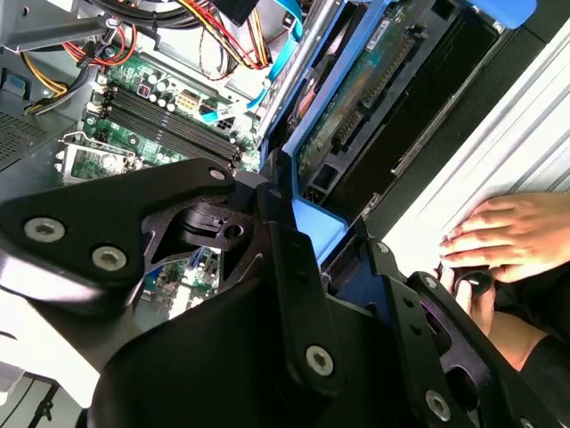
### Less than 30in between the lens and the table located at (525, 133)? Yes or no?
Yes.

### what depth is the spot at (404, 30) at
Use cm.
11.5cm.

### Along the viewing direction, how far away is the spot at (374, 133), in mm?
127mm.

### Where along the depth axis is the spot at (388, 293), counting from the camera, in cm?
9.7cm.

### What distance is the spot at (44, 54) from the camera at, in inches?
12.9in.

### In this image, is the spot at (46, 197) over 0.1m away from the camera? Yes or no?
No.

